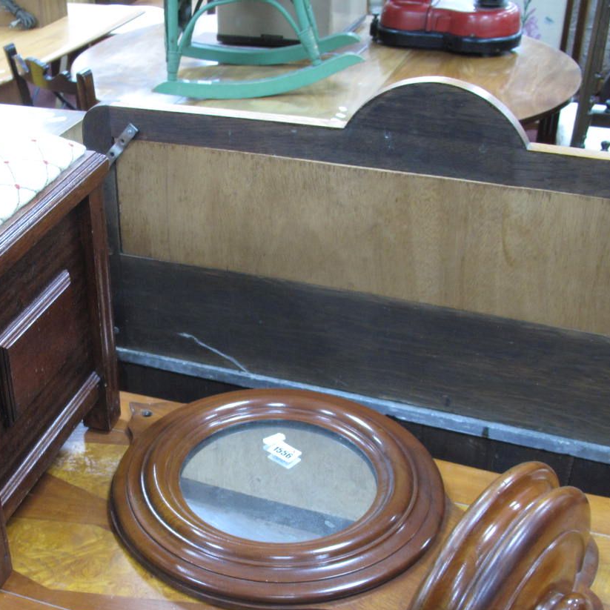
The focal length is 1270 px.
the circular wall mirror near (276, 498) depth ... 4.7 ft
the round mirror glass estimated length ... 0.7 ft
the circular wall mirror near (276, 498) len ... 1.2 ft
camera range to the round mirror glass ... 4.8 ft
